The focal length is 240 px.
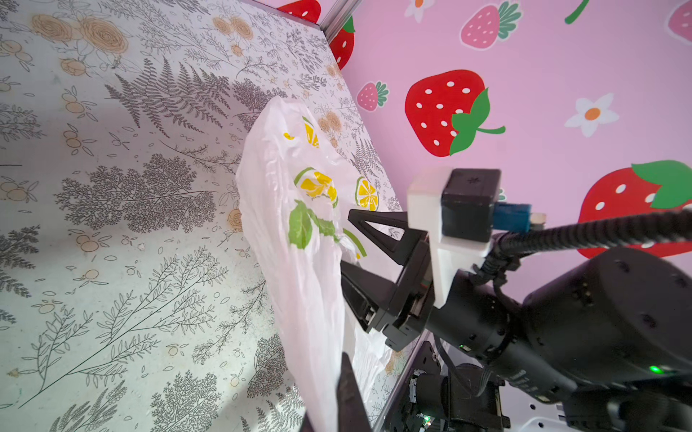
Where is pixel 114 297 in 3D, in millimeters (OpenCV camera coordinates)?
(-201, 60, 220)

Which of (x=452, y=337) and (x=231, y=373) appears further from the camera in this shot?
(x=231, y=373)

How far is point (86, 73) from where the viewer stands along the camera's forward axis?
0.253 m

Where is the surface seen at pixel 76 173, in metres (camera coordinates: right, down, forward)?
(-0.242, -0.047, 0.226)

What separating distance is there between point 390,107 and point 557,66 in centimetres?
31.8

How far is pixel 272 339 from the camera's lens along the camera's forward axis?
30.6 centimetres

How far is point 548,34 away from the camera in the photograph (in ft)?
1.380

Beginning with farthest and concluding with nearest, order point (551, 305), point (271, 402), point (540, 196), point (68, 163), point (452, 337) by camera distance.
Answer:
point (540, 196)
point (271, 402)
point (68, 163)
point (452, 337)
point (551, 305)

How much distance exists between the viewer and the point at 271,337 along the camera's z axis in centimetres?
30.6

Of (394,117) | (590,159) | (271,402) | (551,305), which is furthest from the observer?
(394,117)

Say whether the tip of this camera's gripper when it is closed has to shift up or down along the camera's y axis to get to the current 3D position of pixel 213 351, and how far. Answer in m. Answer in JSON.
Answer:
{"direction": "down", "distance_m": 0.075}

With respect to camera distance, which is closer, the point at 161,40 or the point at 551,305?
the point at 551,305

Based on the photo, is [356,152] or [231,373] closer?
[231,373]

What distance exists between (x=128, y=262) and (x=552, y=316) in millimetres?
343

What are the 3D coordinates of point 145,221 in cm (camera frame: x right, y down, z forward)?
(-19.8, -0.5, 25.2)

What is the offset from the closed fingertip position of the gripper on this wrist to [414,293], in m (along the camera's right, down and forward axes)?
(0.059, -0.004, 0.087)

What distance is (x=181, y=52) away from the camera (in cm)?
33.1

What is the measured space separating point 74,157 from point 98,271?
0.344 ft

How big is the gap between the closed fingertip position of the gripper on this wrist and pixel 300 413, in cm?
27.2

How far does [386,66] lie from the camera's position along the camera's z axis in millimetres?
599

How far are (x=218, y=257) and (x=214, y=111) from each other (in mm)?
196

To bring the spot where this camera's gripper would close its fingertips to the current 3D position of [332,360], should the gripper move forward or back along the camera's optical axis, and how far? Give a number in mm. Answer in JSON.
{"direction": "back", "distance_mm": 20}

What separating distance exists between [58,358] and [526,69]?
2.395 ft

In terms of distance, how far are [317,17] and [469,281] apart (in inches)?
27.34

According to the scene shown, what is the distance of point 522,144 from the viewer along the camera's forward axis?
48.7 cm

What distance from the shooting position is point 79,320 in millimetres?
202

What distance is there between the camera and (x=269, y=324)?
30.9cm
